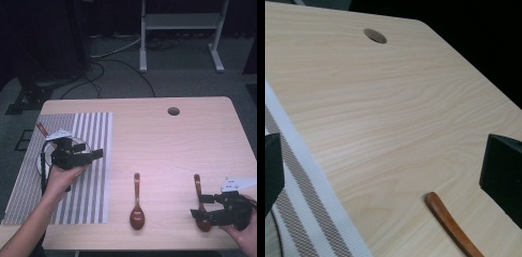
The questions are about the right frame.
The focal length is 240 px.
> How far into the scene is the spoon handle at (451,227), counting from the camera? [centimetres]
23.8 centimetres.
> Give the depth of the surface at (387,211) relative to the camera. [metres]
0.218 metres.
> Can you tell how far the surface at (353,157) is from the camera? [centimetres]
23.8 centimetres.
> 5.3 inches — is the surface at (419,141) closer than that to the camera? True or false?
False.
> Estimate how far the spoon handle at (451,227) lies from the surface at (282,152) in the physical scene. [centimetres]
17.6 centimetres.
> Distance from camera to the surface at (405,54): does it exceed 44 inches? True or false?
False.
